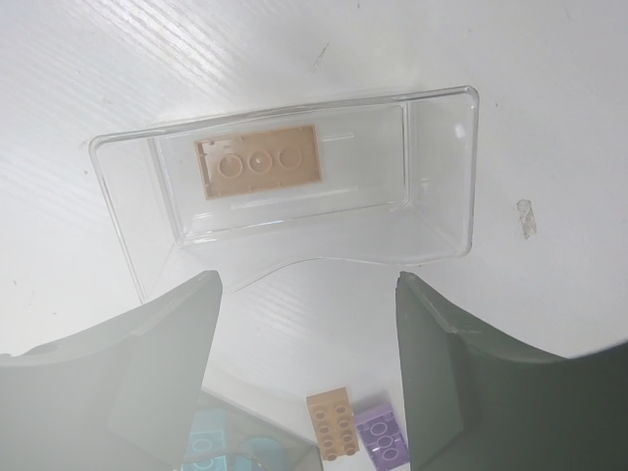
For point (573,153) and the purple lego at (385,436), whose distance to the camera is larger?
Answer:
the purple lego at (385,436)
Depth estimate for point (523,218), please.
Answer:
10.3 inches
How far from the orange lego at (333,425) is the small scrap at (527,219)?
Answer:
8.2 inches
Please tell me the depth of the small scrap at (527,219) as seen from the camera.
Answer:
10.3 inches
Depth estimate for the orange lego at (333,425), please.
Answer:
11.7 inches
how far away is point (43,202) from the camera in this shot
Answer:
8.4 inches
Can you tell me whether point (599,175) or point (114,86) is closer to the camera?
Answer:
point (114,86)
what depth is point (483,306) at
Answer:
11.3 inches
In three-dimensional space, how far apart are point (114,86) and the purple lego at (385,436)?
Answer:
11.6 inches
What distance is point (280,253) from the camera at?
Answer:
9.7 inches
